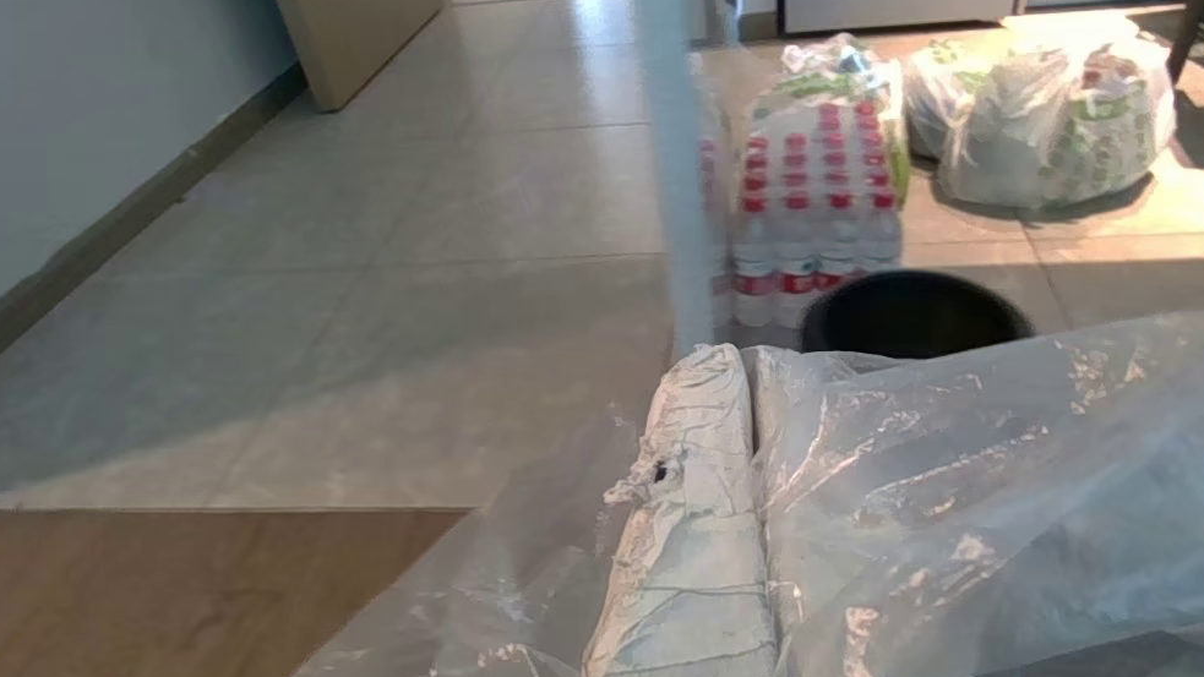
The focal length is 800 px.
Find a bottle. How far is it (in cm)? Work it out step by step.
Location: (752, 238)
Opposite edges: (752, 194), (756, 326)
Size in the image = sqrt((756 - 752)^2 + (326 - 194)^2) = 132 px
Physical size: about 20.1 cm
Depth = focal length * physical size / size in the image = 800 * 20.1 / 132 = 121.8 cm
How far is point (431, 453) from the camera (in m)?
1.11
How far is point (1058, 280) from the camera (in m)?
1.28
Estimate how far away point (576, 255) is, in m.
1.47
